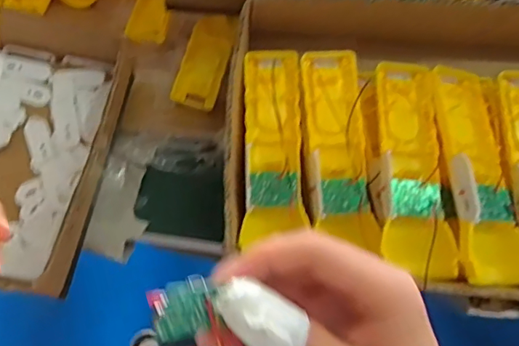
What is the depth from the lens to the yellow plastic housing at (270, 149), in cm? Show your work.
Edges: (274, 51), (274, 234)
True span across the view ≈ 14.1 cm
Apparent span = 234 − 51 = 183 px
Focal length ≈ 490 px
Depth = focal length × true span / apparent span = 490 × 14.1 / 183 = 37.8 cm
